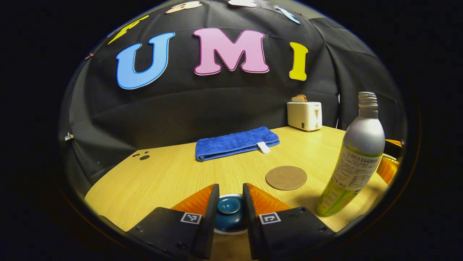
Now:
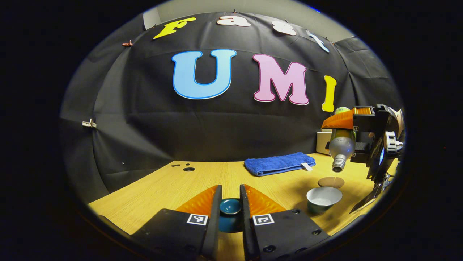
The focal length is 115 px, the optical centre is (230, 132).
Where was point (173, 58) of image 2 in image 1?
[117, 56]
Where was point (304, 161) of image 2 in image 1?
[262, 139]
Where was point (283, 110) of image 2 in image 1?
[236, 81]
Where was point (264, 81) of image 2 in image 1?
[206, 53]
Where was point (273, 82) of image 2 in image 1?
[217, 52]
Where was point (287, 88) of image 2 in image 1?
[238, 56]
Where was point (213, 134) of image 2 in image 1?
[161, 119]
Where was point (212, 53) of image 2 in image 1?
[150, 41]
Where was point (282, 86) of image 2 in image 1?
[230, 55]
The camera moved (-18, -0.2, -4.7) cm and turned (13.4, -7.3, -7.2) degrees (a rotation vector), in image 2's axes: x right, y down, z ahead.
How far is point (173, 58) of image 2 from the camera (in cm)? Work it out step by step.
Match in image 1: (117, 56)
Lens distortion: too large to triangulate
Depth ≈ 42.8 cm
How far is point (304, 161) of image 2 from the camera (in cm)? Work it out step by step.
Match in image 1: (262, 139)
Lens distortion: too large to triangulate
Depth ≈ 45.8 cm
